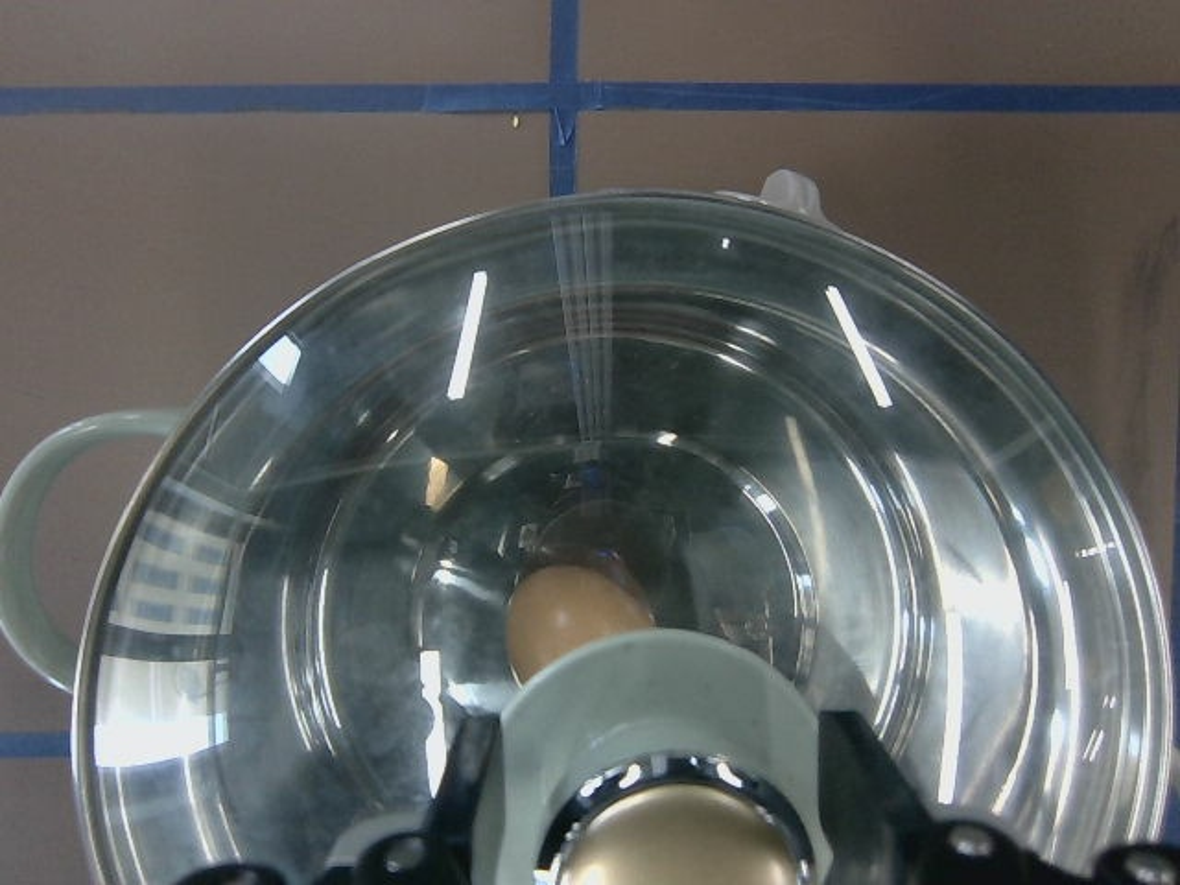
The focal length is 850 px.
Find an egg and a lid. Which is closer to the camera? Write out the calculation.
Egg: at (566, 607), depth ≈ 25.3 cm
Lid: at (727, 489), depth ≈ 28.3 cm
Depths: 25.3 < 28.3
Answer: egg
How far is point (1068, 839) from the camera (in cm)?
20.2
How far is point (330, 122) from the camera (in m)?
0.310
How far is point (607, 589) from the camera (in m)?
0.264
